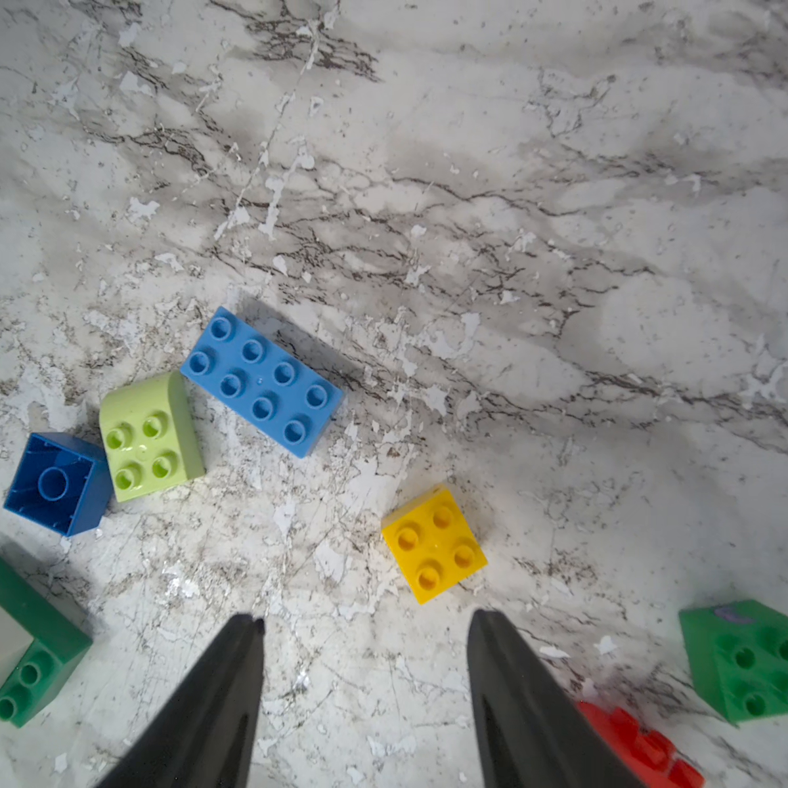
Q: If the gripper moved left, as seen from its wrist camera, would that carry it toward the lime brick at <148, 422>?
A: Yes.
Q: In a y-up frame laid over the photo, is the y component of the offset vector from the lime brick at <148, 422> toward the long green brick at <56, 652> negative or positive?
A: Negative.
